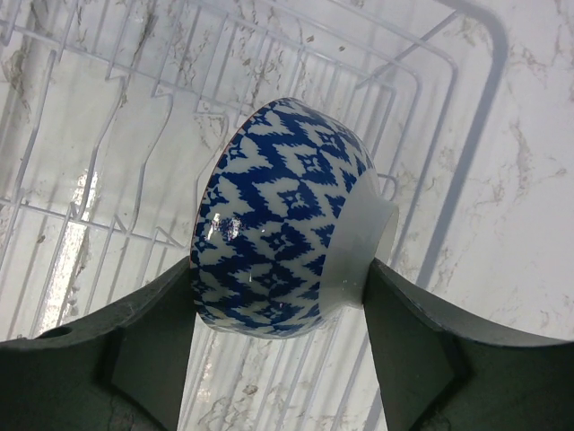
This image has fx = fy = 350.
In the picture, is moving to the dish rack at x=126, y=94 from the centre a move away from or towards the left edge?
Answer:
towards
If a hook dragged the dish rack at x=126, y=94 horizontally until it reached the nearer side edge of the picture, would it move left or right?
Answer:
left
